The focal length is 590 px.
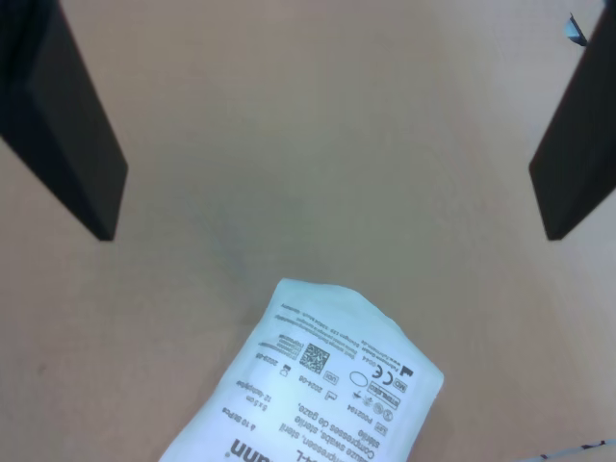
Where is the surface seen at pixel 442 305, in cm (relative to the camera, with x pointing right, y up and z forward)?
(5.8, -3.3, 26.3)

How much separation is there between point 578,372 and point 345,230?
0.118m

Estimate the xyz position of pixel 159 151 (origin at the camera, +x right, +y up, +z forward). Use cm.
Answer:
(-7.1, 3.7, 27.8)

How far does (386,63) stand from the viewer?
13.09 inches

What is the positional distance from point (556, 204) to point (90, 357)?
0.591ft

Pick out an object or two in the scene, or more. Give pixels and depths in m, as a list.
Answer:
- packet (318,384): 0.204 m

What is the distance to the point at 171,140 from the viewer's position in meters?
0.282

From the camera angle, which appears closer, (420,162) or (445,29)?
(420,162)

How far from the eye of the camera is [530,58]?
1.157ft

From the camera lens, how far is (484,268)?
0.908ft

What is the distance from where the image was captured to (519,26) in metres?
0.365

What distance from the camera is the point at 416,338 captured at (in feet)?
0.829

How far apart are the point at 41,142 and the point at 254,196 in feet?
0.610

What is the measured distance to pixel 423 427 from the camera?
0.767 feet

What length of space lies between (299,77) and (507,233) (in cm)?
13.3

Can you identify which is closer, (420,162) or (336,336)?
(336,336)

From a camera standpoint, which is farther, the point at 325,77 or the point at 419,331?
the point at 325,77

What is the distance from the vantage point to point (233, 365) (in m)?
0.211
